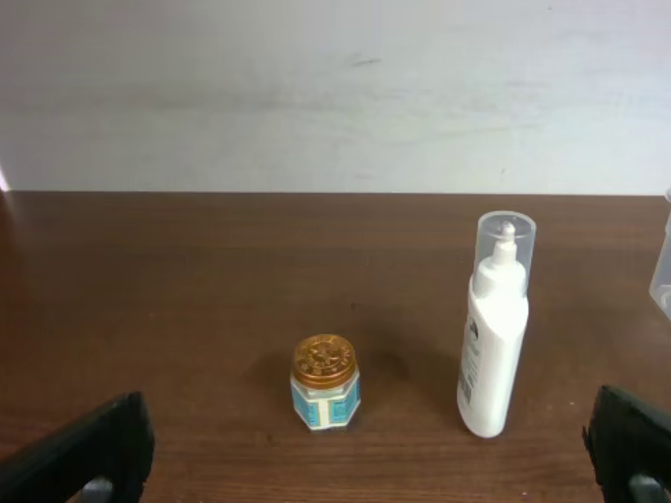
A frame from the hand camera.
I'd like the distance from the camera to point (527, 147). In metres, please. 0.574 m
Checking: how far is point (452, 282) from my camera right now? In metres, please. 0.432 m
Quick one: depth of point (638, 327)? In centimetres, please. 35.8 cm
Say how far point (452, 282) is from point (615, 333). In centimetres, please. 14.6 cm
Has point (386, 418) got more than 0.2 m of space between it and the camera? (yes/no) yes
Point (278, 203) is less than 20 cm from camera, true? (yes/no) no
